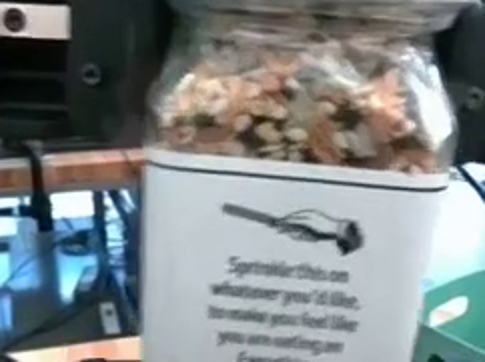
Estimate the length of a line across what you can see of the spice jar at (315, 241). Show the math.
Real size ≈ 4.0 cm
Opposite edges: (142, 229), (432, 250)
Size in the image = sqrt((432 - 142)^2 + (250 - 229)^2) = 291 px
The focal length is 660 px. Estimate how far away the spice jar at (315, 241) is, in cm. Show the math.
Distance = focal length * real size / size in the image = 660 * 4.0 / 291 = 9.1 cm
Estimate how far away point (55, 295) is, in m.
2.470
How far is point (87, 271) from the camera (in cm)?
261.2
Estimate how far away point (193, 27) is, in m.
0.090
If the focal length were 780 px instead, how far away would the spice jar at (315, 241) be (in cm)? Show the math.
Distance = focal length * real size / size in the image = 780 * 4.0 / 291 = 10.7 cm
